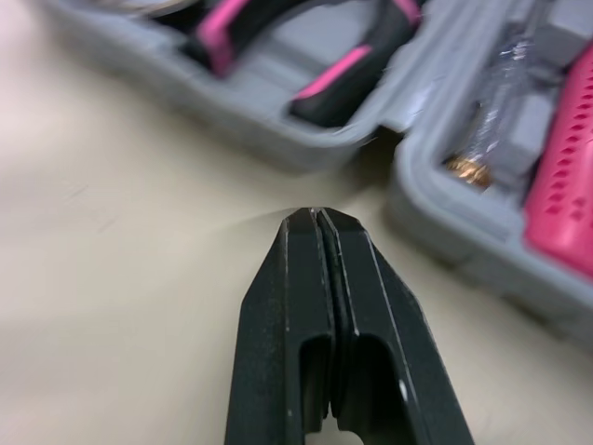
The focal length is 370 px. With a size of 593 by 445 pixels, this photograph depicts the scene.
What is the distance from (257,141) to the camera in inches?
3.67

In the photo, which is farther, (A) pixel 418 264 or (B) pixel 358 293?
(A) pixel 418 264

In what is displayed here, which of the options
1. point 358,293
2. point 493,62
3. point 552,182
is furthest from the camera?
point 493,62

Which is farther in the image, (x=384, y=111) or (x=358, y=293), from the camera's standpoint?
(x=384, y=111)

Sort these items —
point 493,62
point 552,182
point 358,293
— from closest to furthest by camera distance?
point 358,293 → point 552,182 → point 493,62

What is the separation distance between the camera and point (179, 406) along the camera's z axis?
0.078 meters

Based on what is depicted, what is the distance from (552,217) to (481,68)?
5.2 cm

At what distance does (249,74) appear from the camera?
108mm

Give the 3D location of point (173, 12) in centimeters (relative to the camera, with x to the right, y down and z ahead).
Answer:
(-3.7, -6.3, 10.7)

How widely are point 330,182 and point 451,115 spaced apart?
37mm

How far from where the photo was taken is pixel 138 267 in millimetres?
90

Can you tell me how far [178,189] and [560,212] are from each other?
0.309ft

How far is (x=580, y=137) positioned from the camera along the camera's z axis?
0.301ft

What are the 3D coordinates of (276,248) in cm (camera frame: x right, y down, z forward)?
(-0.4, 0.5, 7.6)

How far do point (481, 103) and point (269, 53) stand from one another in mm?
66

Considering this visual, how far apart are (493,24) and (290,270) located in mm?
110

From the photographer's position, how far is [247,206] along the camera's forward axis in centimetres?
9.9

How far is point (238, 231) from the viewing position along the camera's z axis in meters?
0.095

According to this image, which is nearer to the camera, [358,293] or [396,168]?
[358,293]

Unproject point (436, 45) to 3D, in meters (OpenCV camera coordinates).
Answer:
(0.041, -0.053, 0.106)

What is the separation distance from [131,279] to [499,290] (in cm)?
9.3

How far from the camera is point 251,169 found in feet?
0.343

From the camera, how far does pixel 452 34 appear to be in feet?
0.359
